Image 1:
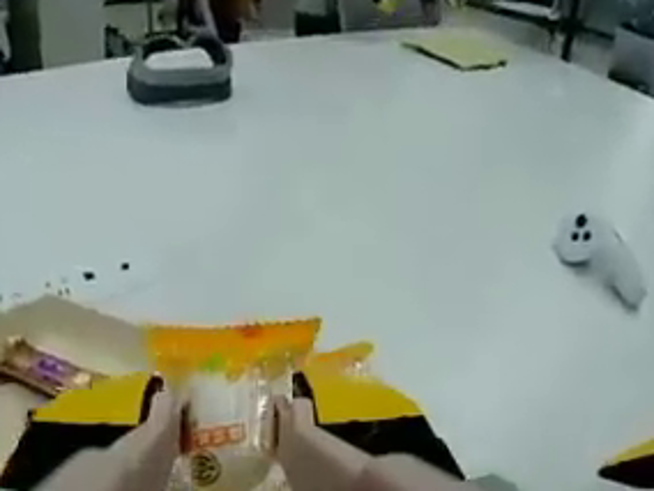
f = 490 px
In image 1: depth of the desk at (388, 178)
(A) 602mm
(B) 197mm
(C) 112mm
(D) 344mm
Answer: (A) 602mm
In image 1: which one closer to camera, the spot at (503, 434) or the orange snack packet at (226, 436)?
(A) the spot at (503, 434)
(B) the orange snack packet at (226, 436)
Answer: (B) the orange snack packet at (226, 436)
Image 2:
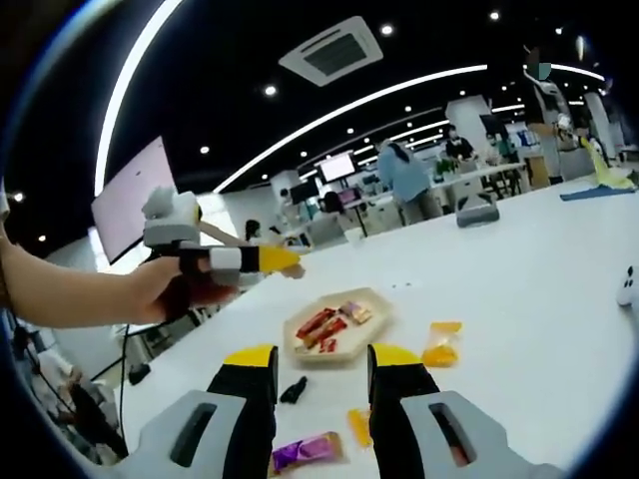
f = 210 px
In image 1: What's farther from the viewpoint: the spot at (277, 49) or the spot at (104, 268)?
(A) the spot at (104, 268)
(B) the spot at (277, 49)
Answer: (B) the spot at (277, 49)
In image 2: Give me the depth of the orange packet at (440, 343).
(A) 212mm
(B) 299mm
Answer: (A) 212mm
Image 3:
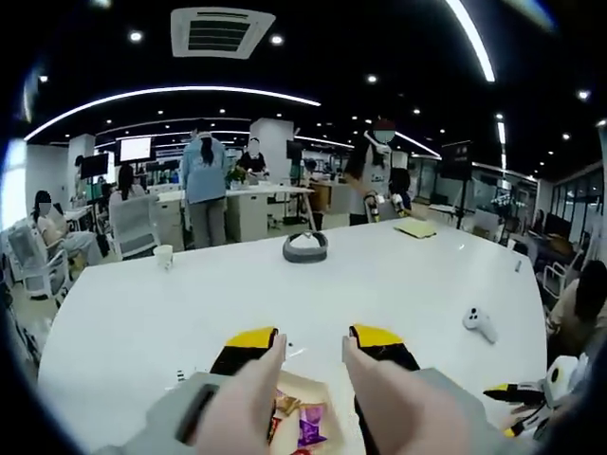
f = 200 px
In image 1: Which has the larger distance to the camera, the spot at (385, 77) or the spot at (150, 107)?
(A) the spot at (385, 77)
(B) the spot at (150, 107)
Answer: (A) the spot at (385, 77)
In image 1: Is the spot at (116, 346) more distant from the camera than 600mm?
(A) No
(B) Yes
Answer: (A) No
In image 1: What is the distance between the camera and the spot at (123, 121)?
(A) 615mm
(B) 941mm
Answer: (A) 615mm
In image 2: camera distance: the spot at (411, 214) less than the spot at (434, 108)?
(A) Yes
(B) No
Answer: (A) Yes
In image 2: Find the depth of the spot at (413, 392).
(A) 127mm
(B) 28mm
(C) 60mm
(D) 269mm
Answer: (C) 60mm
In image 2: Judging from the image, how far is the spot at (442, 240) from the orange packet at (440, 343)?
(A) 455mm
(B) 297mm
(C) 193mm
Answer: (A) 455mm
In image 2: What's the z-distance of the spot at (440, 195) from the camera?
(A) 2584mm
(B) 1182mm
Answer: (A) 2584mm
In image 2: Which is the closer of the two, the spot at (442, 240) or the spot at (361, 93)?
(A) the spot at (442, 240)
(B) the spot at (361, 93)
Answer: (A) the spot at (442, 240)
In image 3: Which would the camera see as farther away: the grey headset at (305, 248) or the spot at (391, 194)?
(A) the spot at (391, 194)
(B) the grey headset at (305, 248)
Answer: (A) the spot at (391, 194)
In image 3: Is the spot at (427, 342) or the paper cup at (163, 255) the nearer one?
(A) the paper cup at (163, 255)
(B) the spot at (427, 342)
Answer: (B) the spot at (427, 342)
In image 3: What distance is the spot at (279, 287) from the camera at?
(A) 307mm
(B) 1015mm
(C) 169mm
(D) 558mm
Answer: (D) 558mm
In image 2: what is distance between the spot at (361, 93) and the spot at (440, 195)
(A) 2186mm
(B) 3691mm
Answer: (A) 2186mm
